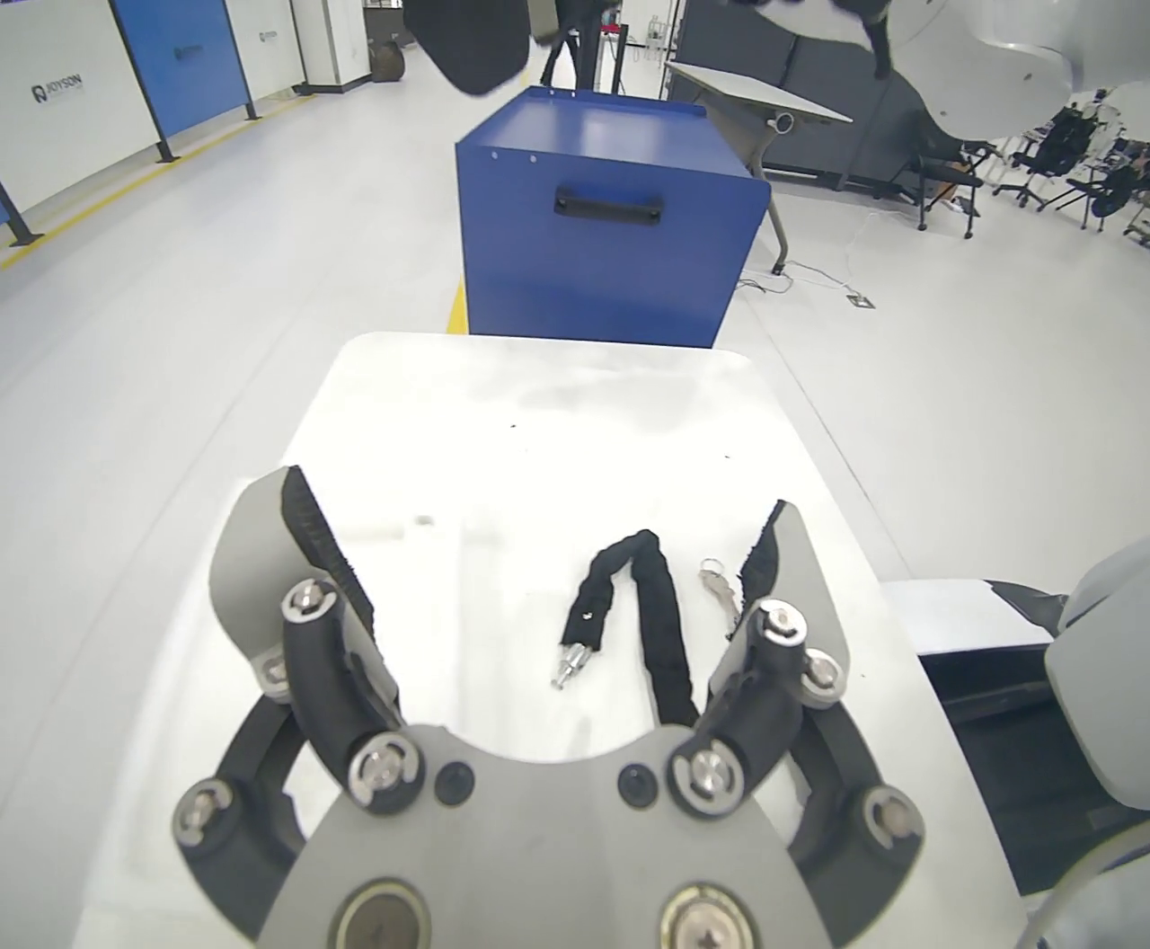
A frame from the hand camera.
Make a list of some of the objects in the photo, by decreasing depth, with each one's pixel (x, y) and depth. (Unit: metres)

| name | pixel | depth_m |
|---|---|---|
| white partition panel | [326, 73] | 4.482 |
| white partition panel | [349, 30] | 4.433 |
| white partition panel | [264, 31] | 3.726 |
| black office chair | [934, 158] | 3.234 |
| white folding table | [749, 112] | 1.885 |
| blue metal cabinet | [585, 215] | 0.545 |
| white folding table | [471, 486] | 0.442 |
| metal key | [712, 575] | 0.392 |

